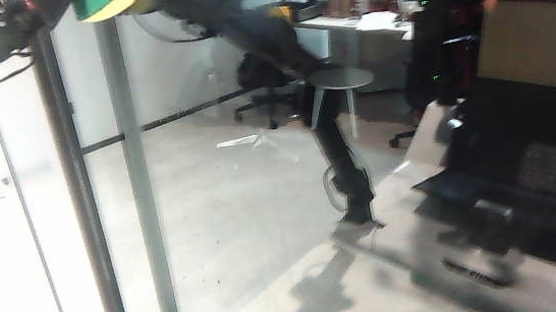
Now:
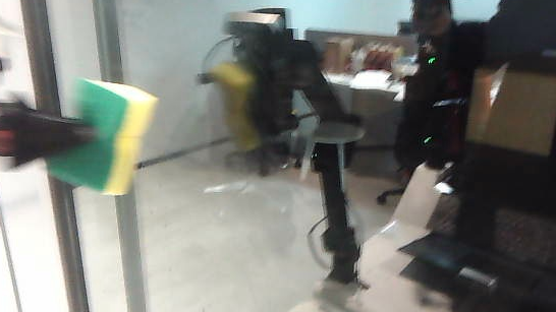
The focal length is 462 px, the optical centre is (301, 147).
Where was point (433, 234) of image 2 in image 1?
[447, 170]
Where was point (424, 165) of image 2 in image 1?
[434, 102]
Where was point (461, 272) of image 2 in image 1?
[477, 204]
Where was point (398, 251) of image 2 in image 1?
[413, 189]
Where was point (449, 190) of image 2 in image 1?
[462, 125]
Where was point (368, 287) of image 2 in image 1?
[383, 225]
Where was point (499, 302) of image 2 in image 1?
[516, 231]
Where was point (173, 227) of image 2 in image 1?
[190, 183]
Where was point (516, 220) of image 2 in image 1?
[531, 150]
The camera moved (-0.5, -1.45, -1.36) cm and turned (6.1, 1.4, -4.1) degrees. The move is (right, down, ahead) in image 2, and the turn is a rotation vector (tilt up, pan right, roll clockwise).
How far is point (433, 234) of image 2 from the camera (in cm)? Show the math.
Match in image 1: (447, 170)
Lens distortion: small
With the camera's turn undone = (447, 170) rotated by (-6.1, -1.4, 4.1) degrees = (433, 229)
Disparity in y = 229 - 234 = -5 px, too small to triangulate
Estimated depth ≈ 135.0 cm
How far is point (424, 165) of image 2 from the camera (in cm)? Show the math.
Match in image 1: (434, 102)
Lens distortion: small
With the camera's turn undone = (434, 102) rotated by (-6.1, -1.4, 4.1) degrees = (422, 161)
Disparity in y = 161 - 165 = -4 px, too small to triangulate
Estimated depth ≈ 159.0 cm
